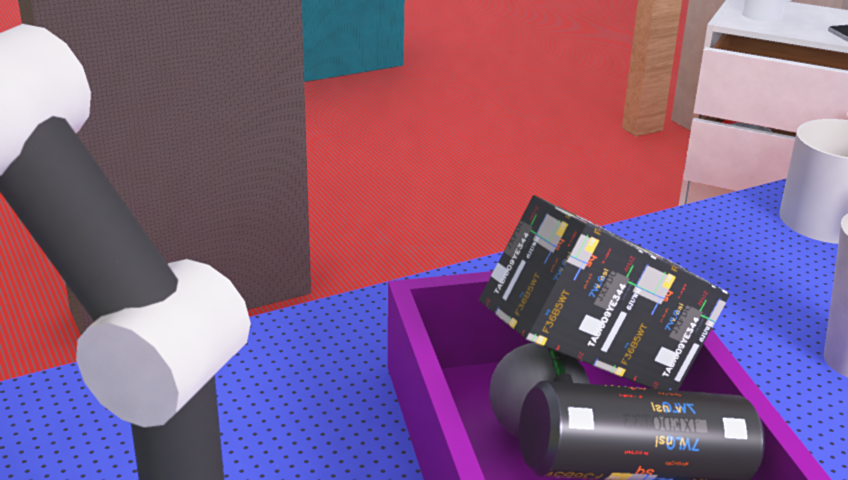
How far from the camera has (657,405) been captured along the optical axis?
603 mm

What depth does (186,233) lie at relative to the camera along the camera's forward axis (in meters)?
2.19

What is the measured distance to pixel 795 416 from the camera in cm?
75.5

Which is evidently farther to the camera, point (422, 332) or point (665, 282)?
point (422, 332)

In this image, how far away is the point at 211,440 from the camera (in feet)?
1.63

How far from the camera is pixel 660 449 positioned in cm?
59.5

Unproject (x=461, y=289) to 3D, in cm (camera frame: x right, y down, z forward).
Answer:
(2.6, 3.5, 75.8)

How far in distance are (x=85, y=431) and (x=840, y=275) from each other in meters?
0.54

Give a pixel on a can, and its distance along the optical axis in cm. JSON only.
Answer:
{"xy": [638, 433], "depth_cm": 59.1}

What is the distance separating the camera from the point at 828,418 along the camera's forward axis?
2.473 feet

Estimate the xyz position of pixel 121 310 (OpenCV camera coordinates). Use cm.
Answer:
(-12.8, 3.0, 45.4)

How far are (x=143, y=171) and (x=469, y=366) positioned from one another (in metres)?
1.43

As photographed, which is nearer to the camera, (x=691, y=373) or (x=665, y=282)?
(x=665, y=282)

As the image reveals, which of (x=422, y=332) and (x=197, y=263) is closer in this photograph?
(x=197, y=263)

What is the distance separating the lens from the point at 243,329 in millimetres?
488

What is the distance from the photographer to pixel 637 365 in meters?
0.67

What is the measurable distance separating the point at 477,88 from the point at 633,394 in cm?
296.6

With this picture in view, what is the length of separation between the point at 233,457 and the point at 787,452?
0.34 metres
